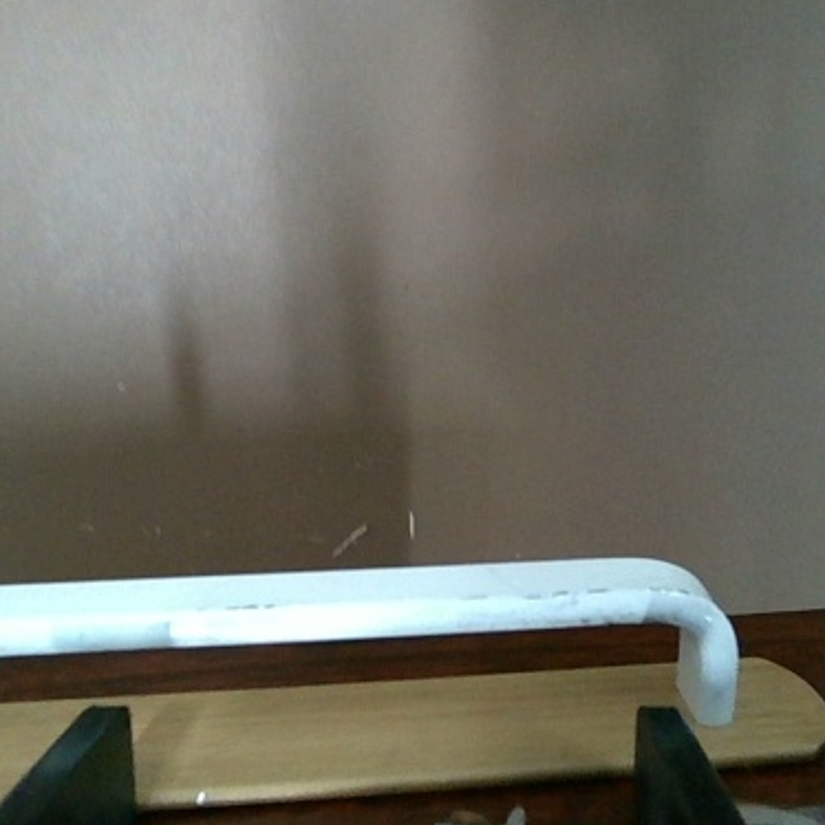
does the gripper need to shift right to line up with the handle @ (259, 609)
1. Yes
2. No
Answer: 2
